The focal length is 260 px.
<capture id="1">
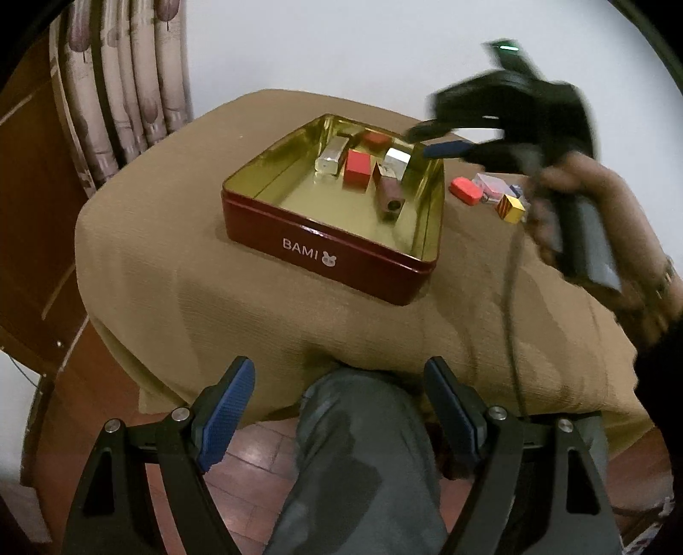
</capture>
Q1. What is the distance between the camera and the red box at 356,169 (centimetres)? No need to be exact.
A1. roughly 28 centimeters

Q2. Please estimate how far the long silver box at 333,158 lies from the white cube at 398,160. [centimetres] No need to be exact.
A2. roughly 8 centimeters

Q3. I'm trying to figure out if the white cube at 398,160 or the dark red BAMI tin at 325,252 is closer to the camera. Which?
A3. the dark red BAMI tin

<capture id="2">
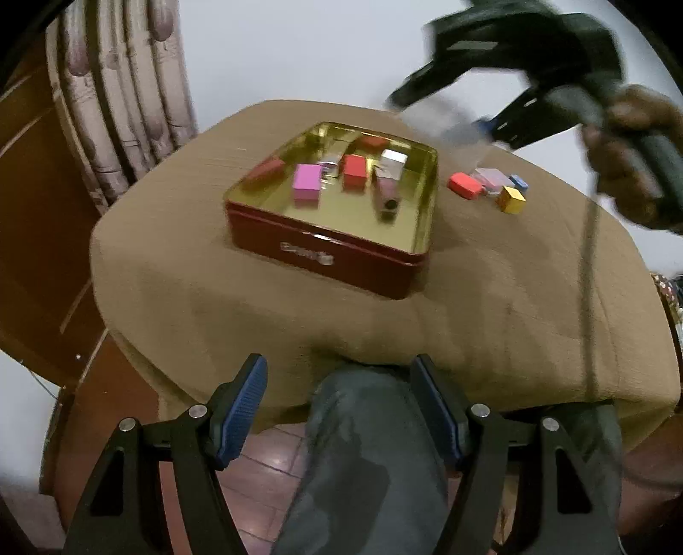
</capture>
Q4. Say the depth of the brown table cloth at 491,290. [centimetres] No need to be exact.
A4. roughly 22 centimeters

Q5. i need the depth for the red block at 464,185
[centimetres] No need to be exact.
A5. roughly 31 centimeters

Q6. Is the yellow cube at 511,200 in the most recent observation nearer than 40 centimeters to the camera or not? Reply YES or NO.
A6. YES

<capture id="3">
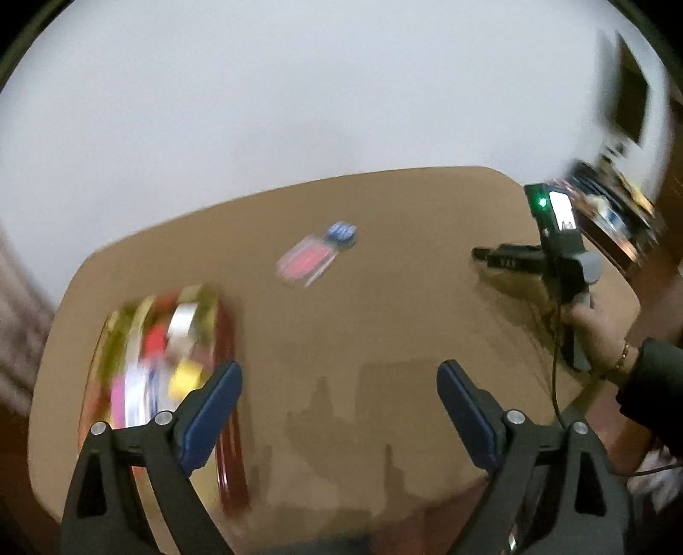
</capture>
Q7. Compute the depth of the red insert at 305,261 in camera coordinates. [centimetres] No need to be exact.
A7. roughly 33 centimeters

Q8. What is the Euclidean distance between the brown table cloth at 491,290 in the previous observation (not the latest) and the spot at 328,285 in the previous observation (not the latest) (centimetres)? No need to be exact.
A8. roughly 15 centimeters

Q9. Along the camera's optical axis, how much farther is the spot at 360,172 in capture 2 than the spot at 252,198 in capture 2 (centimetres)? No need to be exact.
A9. roughly 6 centimeters

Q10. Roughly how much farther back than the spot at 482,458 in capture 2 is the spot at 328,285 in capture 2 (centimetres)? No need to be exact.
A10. roughly 16 centimeters

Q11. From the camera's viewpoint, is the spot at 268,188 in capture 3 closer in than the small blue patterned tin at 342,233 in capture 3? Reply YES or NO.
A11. NO

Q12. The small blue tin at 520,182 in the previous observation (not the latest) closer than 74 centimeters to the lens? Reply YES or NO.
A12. YES

